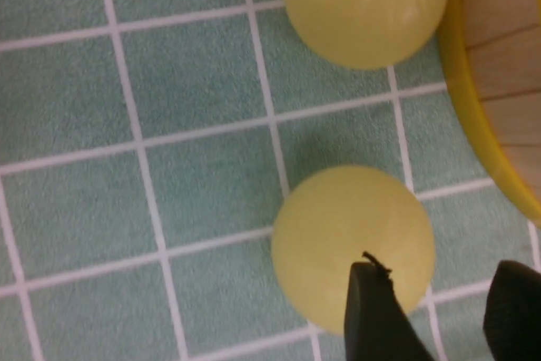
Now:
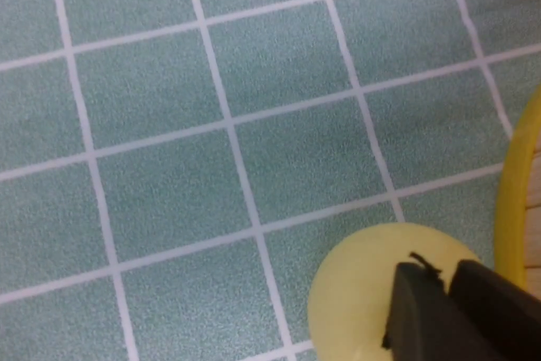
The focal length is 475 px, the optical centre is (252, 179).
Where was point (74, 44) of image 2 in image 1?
out of view
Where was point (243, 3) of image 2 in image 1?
out of view
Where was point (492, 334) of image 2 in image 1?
on the gripper
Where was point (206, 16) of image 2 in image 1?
out of view
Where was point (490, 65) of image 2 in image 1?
out of view
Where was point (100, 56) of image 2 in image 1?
out of view
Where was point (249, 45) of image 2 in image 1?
out of view
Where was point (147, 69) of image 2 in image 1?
out of view
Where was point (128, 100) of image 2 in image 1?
out of view
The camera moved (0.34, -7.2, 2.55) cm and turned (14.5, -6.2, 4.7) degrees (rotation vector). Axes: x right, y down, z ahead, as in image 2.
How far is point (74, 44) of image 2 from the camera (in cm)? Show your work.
Match in image 1: out of view, so can't triangulate
Depth by eye ≈ 17.1 cm
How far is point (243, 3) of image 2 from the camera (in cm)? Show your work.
Match in image 1: out of view, so can't triangulate
Depth by eye ≈ 17.7 cm
